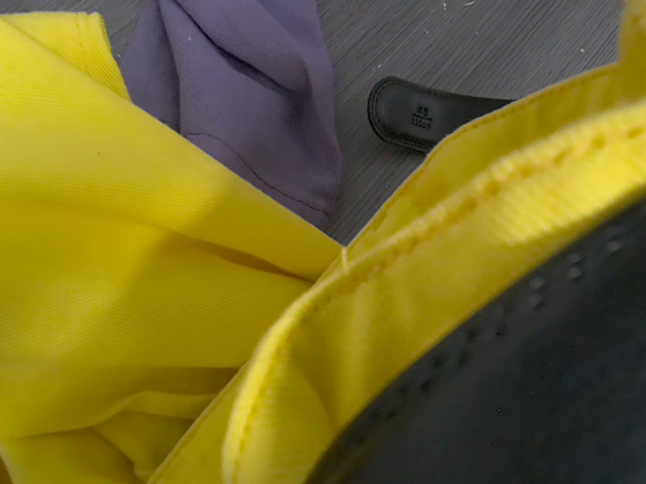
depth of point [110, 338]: 15.0 centimeters
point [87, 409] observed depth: 15.6 centimeters
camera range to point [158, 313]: 15.8 centimeters
